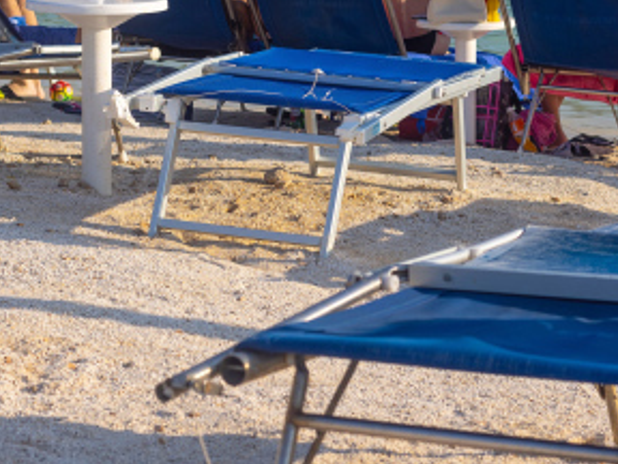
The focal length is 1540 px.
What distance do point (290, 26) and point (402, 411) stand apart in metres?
3.66

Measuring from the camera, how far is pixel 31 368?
3.79m

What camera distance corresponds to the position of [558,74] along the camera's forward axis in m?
6.76

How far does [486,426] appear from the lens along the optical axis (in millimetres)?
3418

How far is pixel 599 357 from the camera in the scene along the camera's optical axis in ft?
7.17

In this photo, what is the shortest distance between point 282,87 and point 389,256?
75 cm

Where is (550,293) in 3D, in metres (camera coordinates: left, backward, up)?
(-0.41, -2.62, -0.10)

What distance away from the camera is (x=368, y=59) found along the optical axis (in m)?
5.71

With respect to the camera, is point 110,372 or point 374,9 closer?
point 110,372

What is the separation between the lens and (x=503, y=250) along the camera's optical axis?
9.88ft

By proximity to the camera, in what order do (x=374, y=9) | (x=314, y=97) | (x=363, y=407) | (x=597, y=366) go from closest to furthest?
(x=597, y=366), (x=363, y=407), (x=314, y=97), (x=374, y=9)

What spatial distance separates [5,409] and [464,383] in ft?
3.59

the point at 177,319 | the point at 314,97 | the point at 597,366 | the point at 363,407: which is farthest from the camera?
the point at 314,97

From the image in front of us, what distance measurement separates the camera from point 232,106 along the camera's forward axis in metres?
8.54

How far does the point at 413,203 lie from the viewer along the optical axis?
221 inches

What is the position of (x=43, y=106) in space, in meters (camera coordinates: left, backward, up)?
(1.32, -7.67, 0.63)

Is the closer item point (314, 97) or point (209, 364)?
point (209, 364)

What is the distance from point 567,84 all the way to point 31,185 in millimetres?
2459

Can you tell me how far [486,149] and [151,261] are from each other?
7.57ft

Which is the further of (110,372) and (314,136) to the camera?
(314,136)

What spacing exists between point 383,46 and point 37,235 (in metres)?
2.25

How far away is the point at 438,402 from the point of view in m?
3.59

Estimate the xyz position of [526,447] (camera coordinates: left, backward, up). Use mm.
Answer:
(-310, -2200, -307)
